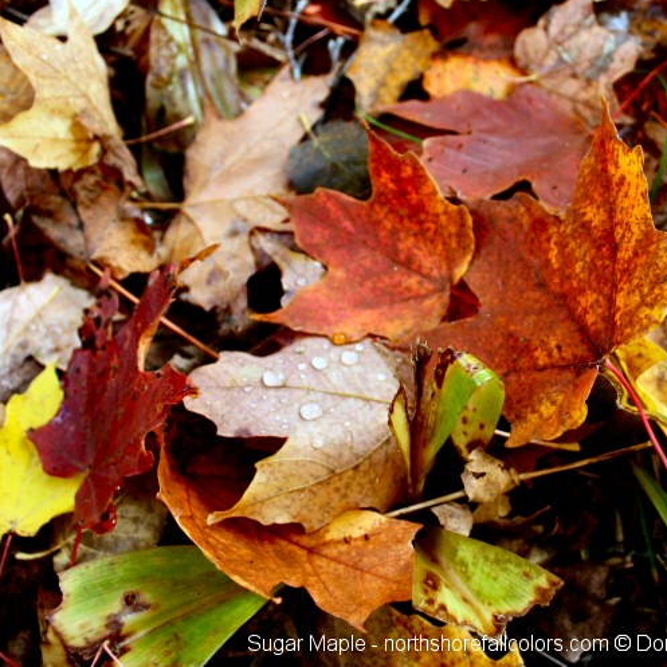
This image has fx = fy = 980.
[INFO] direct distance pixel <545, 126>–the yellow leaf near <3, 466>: 24 centimetres
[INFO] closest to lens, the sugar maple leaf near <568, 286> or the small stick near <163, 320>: the sugar maple leaf
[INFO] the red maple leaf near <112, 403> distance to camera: 34 centimetres
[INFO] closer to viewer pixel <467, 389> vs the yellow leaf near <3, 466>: pixel <467, 389>
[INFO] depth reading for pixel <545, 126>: 39 centimetres
